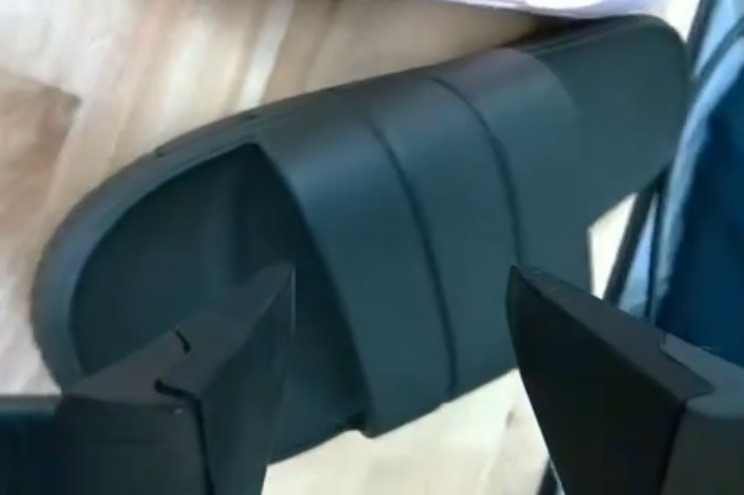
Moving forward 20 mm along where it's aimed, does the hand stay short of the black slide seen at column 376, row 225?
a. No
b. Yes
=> b
